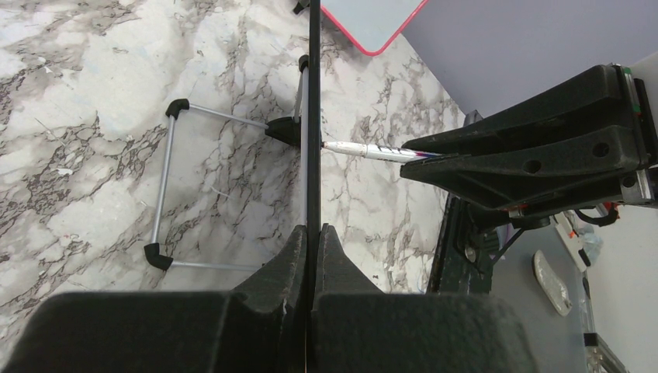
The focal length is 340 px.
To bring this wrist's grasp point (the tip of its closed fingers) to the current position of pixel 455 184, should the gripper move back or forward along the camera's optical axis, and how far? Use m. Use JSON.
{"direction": "forward", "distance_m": 0.092}

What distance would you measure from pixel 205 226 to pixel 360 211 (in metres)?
0.206

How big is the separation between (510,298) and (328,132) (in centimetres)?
46.4

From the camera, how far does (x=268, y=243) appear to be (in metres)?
0.336

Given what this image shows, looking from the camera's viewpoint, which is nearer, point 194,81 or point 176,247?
point 176,247

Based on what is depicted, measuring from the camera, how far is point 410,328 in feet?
0.104

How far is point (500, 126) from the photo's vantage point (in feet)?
0.690

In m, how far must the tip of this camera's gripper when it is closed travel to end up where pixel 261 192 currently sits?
0.212

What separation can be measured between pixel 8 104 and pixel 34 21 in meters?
0.079

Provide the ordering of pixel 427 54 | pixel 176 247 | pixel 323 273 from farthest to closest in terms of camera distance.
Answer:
1. pixel 427 54
2. pixel 176 247
3. pixel 323 273

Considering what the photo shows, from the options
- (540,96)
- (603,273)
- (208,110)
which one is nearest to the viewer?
(540,96)

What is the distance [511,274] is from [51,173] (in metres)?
0.715

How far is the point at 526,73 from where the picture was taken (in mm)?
711

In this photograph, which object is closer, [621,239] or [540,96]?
[540,96]

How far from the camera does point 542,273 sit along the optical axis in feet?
2.405

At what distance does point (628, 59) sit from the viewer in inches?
24.94

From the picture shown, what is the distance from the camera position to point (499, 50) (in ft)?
2.292

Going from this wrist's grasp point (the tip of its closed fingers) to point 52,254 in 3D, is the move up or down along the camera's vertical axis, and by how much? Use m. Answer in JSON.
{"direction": "down", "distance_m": 0.025}

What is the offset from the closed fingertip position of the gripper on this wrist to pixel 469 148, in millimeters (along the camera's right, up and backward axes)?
(102, 47, -80)

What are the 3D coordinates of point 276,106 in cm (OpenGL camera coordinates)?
(-6.8, 10.2, -40.6)

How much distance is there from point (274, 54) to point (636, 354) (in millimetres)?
1110

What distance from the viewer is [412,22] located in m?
0.716

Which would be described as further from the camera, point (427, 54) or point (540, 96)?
point (427, 54)

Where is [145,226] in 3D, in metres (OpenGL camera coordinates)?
(-0.151, -0.029, -0.269)

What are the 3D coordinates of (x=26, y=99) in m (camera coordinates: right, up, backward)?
(-0.227, 0.068, -0.246)

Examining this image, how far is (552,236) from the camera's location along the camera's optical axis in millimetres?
870

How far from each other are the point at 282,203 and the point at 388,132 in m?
0.256
